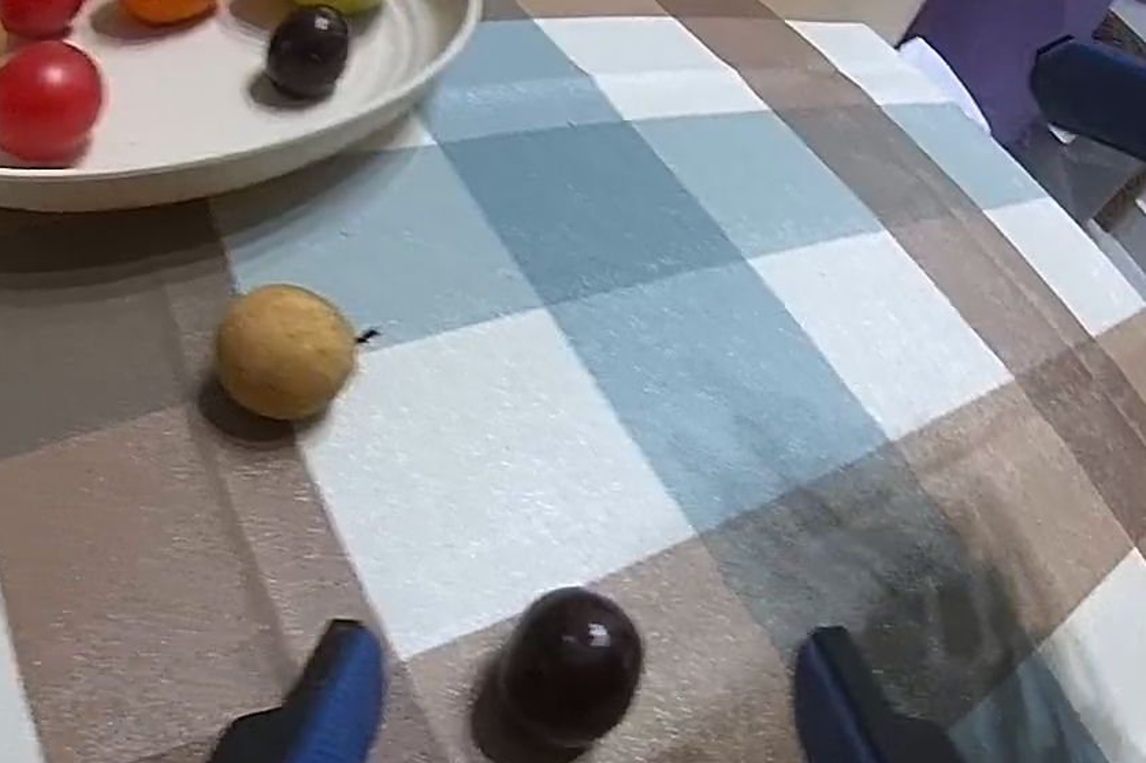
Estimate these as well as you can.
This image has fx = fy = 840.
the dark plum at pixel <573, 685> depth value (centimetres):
15.6
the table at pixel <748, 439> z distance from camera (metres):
0.239
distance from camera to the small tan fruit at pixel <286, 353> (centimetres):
18.2
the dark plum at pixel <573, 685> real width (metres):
0.027
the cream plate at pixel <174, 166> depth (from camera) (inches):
7.6
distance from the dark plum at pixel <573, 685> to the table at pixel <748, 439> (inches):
4.2
